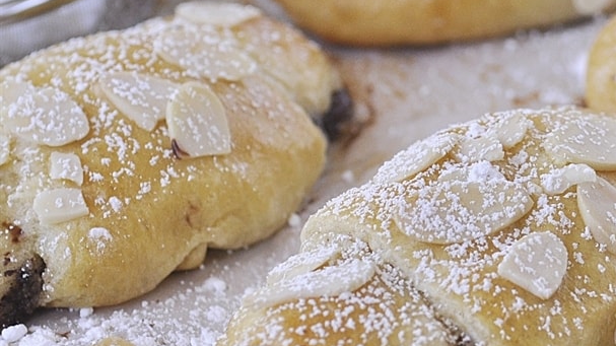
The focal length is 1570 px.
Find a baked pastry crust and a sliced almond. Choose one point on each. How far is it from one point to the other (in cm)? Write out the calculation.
Baked pastry crust: at (443, 306), depth ≈ 23.8 cm
Sliced almond: at (462, 205), depth ≈ 24.9 cm
Offset across the image ≈ 1.6 cm
Depth offset = 24.9 − 23.8 = 1.1 cm
Distance = √(offset across the image² + depth offset²) = √(1.6² + 1.1²) = 1.9 cm
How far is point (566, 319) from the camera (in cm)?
23.9
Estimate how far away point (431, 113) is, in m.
0.33
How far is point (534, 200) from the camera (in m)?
0.25
